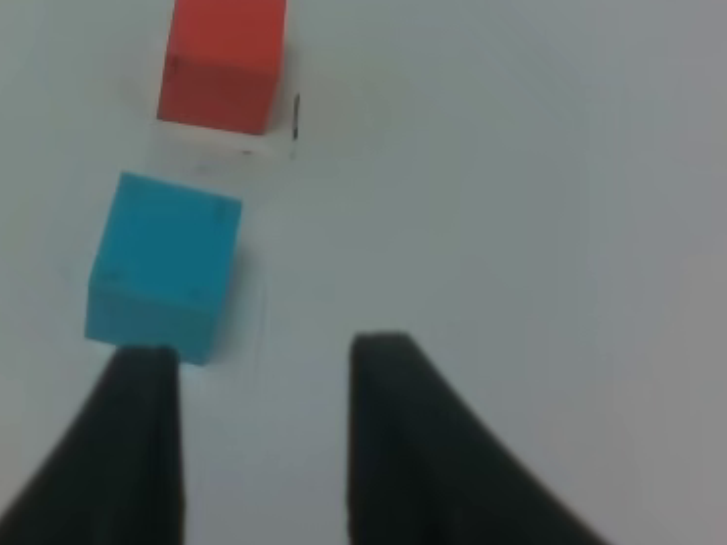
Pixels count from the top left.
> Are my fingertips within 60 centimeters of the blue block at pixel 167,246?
Yes
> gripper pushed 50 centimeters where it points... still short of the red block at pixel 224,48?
No
